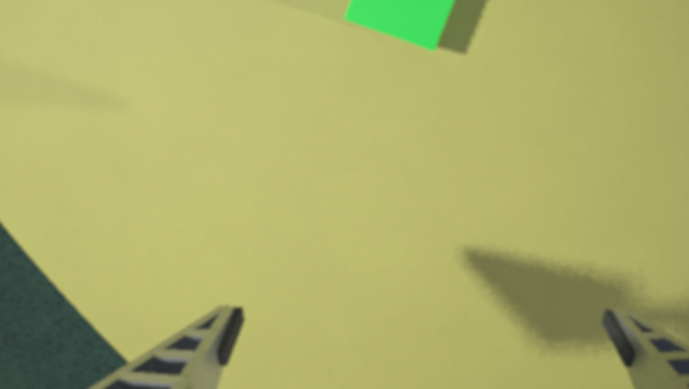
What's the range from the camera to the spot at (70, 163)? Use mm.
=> Around 254 mm.
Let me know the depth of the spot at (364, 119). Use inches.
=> It's roughly 9.2 in from the lens.
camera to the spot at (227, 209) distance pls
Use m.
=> Its depth is about 0.254 m.
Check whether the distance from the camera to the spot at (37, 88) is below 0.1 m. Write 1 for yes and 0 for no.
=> 0
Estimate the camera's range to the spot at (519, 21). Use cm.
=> Somewhere near 21.1 cm.
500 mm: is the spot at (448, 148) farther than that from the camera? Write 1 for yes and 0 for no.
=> 0
